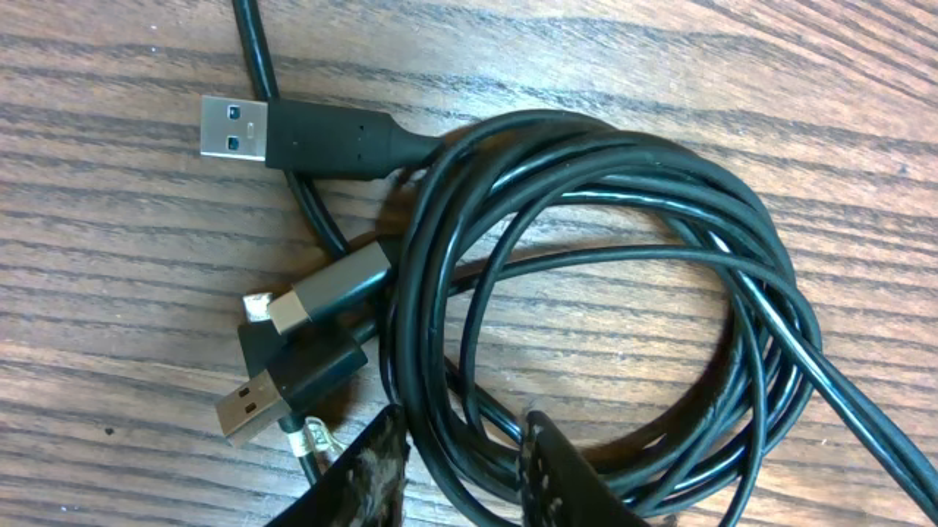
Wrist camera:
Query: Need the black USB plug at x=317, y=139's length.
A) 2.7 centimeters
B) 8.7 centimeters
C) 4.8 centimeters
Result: C
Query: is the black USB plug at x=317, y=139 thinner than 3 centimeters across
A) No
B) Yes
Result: B
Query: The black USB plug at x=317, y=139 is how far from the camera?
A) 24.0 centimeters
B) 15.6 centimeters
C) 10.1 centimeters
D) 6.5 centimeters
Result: C
